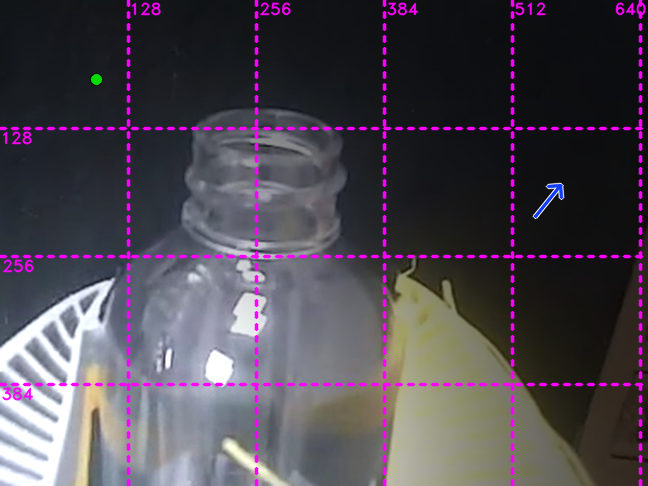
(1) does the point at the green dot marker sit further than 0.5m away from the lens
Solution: No
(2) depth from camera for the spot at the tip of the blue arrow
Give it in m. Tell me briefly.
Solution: About 0.231m.
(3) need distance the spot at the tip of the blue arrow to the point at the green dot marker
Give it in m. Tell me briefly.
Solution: ~0.135m
